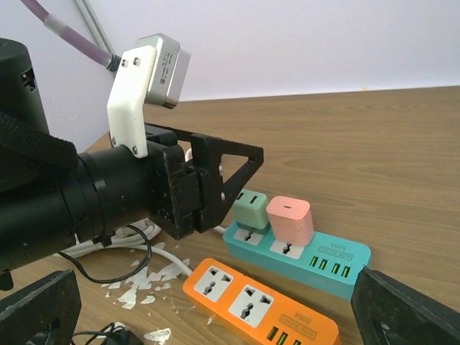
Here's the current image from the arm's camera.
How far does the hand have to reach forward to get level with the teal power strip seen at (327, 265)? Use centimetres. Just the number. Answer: 15.8
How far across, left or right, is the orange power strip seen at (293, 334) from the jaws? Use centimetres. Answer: 6.6 right
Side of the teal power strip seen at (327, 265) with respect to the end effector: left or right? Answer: right
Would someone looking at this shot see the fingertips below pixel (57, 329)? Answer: no
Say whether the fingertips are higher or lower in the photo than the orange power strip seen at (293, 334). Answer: higher
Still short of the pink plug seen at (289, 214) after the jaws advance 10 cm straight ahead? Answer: yes
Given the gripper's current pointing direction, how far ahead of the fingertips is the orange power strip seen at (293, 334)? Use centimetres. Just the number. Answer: 10.1
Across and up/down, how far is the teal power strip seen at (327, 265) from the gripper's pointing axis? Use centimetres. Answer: 11.0 right / 12.9 down
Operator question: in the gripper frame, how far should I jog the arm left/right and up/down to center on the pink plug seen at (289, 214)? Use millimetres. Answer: 73 right / 86 down
